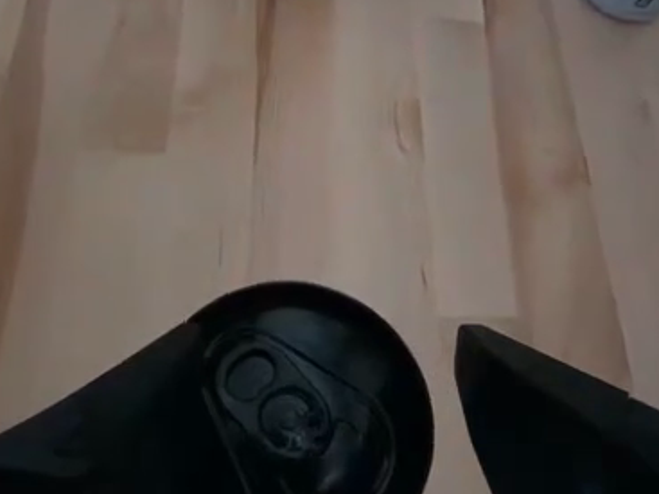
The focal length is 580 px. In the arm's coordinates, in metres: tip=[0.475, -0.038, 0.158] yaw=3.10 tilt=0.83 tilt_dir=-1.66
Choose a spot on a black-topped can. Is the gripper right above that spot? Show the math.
Black-topped can: at (295, 421)
Spot straight below the gripper: (341, 362)
Gap right in the picture ~ -0.009 m
Gap up in the picture ~ -0.011 m
Picture right, in the arm's axes = (cos(yaw), sin(yaw)) = (cos(3.10), sin(3.10)) = (-0.999, 0.042)
Picture up, in the arm's axes = (-sin(yaw), cos(yaw)) = (-0.042, -0.999)
Move = gap right * picture right + gap up * picture up = -0.009 * (-0.999, 0.042) + (-0.011) * (-0.042, -0.999) = (0.009, 0.011) m
Goal = tip + move = (0.475, -0.038) + (0.009, 0.011) = (0.484, -0.027) m
Distance to move = sqrt(0.009**2 + 0.011**2) = 0.014 m
Lined up (within 0.02 m)? 0.014 < 0.02, so yes
